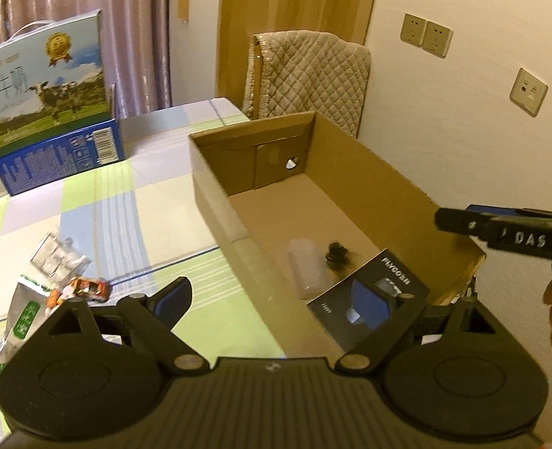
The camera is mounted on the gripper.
**Checking: how far is the orange toy car at (87, 289) from my camera right now?**
About 29.4 centimeters

**Report the point-to-point distance between the quilted cover at (307, 74) and point (362, 105).**
About 26.5 centimeters

**What distance is there between the orange toy car at (87, 289) and the checked tablecloth at (128, 207)?**
About 16.5 centimeters

**How far into the scene is the checked tablecloth at (128, 207), counting from the camera?**
About 41.6 centimeters

**Which is at a greater distance from the camera, the quilted cover at (307, 74) or the black FLYCO carton at (367, 302)?**
The quilted cover

**Is the distance from the camera to point (134, 307) greater than the distance to point (193, 109)? True or false?**
False

**Measure the straight-line distance from point (352, 88) to the black FLYCO carton at (367, 302).**
About 86.4 centimeters

**Find the real distance, not the image one, between point (342, 136) and point (413, 178).**
About 53.5 centimeters

